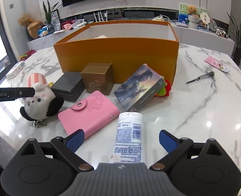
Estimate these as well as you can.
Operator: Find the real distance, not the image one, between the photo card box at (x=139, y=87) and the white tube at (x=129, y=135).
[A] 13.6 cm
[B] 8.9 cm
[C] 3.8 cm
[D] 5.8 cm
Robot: B
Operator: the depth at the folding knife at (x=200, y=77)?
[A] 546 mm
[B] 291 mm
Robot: B
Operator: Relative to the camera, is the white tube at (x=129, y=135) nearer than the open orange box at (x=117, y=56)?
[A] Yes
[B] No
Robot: A
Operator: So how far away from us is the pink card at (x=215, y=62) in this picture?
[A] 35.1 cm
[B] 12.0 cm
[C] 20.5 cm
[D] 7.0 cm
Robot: A
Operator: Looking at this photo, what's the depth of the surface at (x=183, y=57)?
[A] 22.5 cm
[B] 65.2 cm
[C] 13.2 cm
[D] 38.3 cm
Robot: D
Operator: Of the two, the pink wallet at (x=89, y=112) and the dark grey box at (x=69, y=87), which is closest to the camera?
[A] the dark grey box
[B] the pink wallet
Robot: B
